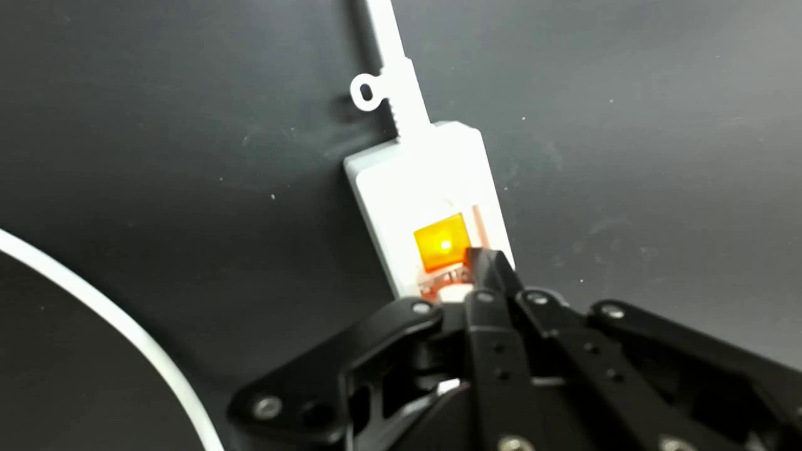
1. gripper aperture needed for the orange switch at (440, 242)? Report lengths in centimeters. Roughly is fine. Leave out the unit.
2
